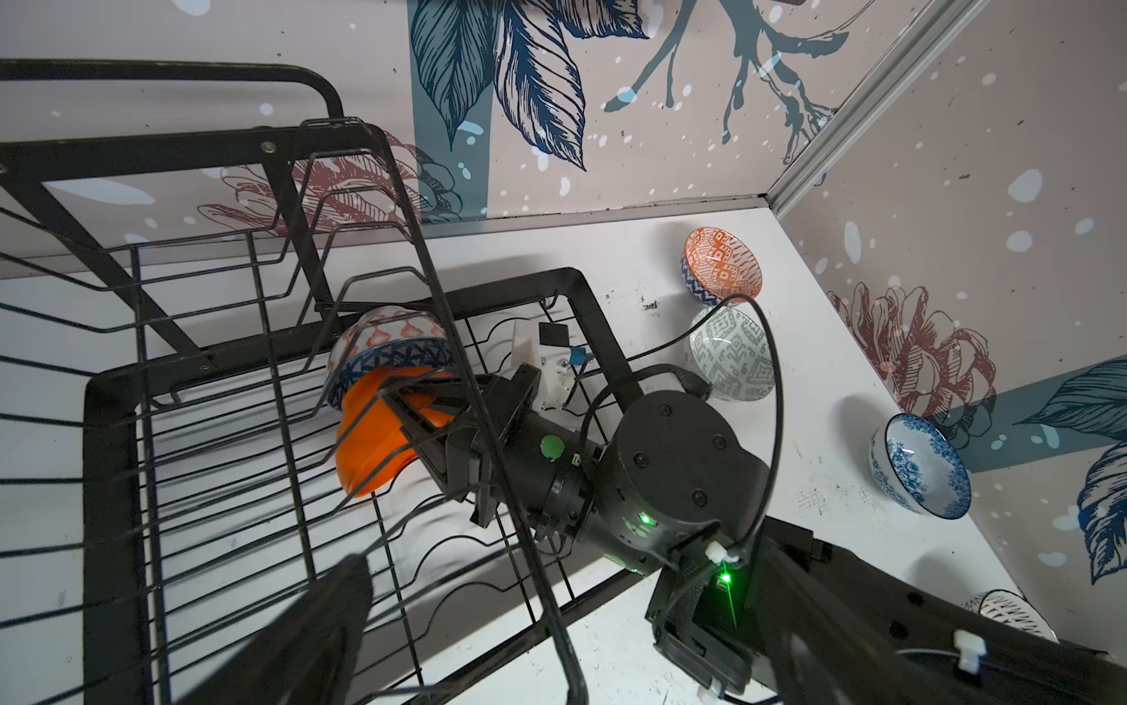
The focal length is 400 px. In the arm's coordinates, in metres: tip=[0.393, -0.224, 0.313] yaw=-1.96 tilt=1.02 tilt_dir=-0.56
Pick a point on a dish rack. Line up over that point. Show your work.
Dish rack: pixel (91, 465)
Spot straight below the gripper: (466, 589)
Error right in the image ~ -0.259 m
Error up in the image ~ 0.068 m
Image right, in the arm's axes = (cos(yaw), sin(yaw)) = (cos(-1.96), sin(-1.96)) = (-0.379, -0.925)
Image up, in the arm's axes = (-sin(yaw), cos(yaw)) = (0.925, -0.379)
Move = error right * image right + error up * image up = -0.259 * (-0.379, -0.925) + 0.068 * (0.925, -0.379) = (0.161, 0.214) m
Target = tip + move = (0.393, -0.224) + (0.161, 0.214) = (0.554, -0.010) m
Length of the move = sqrt(0.161**2 + 0.214**2) = 0.268 m
Lined up already (within 0.02 m)? 0.268 >= 0.02, so no
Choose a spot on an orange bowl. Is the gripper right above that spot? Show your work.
Orange bowl: pixel (365, 451)
Spot straight below the gripper: (466, 589)
Error right in the image ~ -0.085 m
Error up in the image ~ 0.078 m
Image right, in the arm's axes = (cos(yaw), sin(yaw)) = (cos(-1.96), sin(-1.96)) = (-0.379, -0.925)
Image up, in the arm's axes = (-sin(yaw), cos(yaw)) = (0.925, -0.379)
Move = error right * image right + error up * image up = -0.085 * (-0.379, -0.925) + 0.078 * (0.925, -0.379) = (0.104, 0.049) m
Target = tip + move = (0.393, -0.224) + (0.104, 0.049) = (0.497, -0.175) m
Length of the move = sqrt(0.104**2 + 0.049**2) = 0.115 m
Lined up (within 0.02 m)? 0.115 >= 0.02, so no
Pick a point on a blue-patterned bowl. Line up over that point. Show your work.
Blue-patterned bowl: pixel (391, 360)
Spot straight below the gripper: (466, 589)
Error right in the image ~ -0.080 m
Error up in the image ~ 0.139 m
Image right, in the arm's axes = (cos(yaw), sin(yaw)) = (cos(-1.96), sin(-1.96)) = (-0.379, -0.925)
Image up, in the arm's axes = (-sin(yaw), cos(yaw)) = (0.925, -0.379)
Move = error right * image right + error up * image up = -0.080 * (-0.379, -0.925) + 0.139 * (0.925, -0.379) = (0.159, 0.021) m
Target = tip + move = (0.393, -0.224) + (0.159, 0.021) = (0.552, -0.203) m
Length of the move = sqrt(0.159**2 + 0.021**2) = 0.160 m
Lined up already (within 0.02 m)? 0.160 >= 0.02, so no
